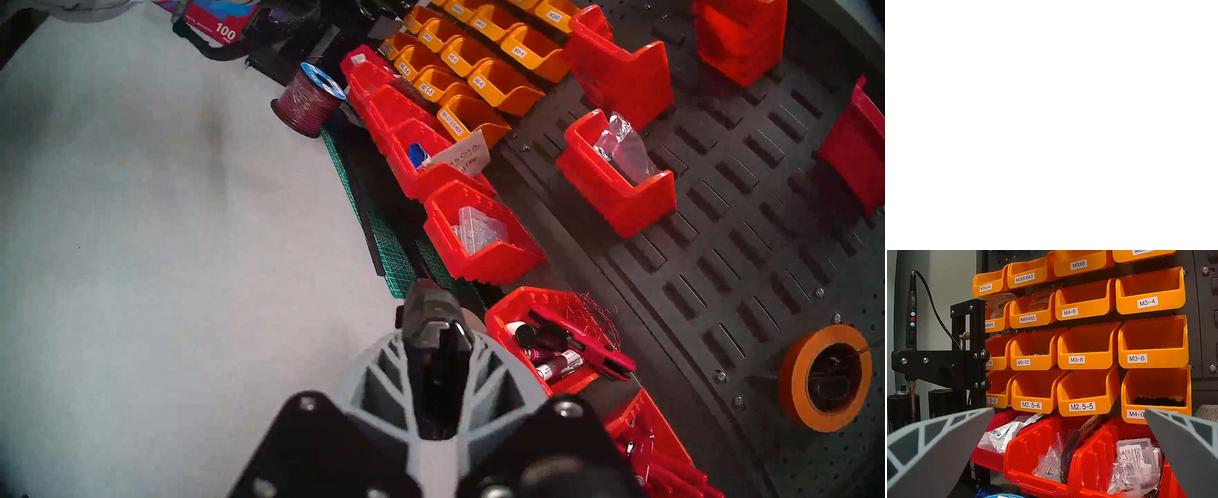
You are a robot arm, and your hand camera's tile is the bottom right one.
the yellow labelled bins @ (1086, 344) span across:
9.7 centimetres.
